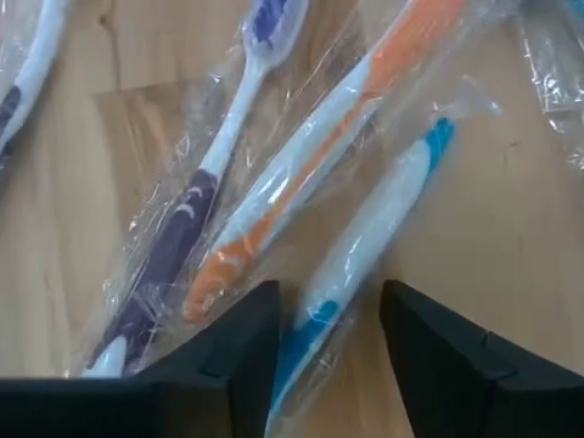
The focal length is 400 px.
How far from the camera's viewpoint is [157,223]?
0.114 meters

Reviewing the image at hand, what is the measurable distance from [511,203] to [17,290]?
5.62 inches

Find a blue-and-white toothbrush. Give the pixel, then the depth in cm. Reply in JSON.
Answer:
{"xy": [368, 262], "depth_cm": 10.7}

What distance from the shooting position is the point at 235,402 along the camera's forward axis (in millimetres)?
57

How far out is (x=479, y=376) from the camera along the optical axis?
5.9 cm

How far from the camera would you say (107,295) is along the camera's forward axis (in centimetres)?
11.3

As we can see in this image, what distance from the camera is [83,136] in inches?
4.66

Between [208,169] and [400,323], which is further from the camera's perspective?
[208,169]

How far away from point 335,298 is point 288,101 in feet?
0.189

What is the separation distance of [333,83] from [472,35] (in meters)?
0.043

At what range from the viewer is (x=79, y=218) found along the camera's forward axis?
116 mm

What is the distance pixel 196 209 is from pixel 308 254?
34mm

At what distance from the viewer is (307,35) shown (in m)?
0.117

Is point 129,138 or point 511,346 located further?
point 129,138

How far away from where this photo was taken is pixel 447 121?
0.364 ft

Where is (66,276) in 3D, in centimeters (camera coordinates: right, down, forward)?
(-6.5, 1.7, 11.4)

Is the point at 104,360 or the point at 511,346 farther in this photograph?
the point at 104,360

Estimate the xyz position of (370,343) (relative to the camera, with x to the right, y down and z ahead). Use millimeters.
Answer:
(21, 34, 107)
